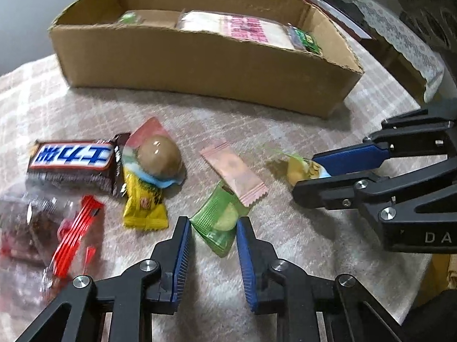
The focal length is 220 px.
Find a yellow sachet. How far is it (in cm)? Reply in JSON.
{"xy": [144, 212], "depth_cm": 11.6}
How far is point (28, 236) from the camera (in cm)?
7.9
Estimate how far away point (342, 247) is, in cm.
13.3
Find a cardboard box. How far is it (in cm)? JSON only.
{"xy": [98, 51], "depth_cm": 12.7}
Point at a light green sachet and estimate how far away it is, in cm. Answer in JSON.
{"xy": [215, 220], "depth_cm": 12.4}
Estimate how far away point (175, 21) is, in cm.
22.2
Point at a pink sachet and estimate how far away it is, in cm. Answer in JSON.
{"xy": [219, 154], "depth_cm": 15.3}
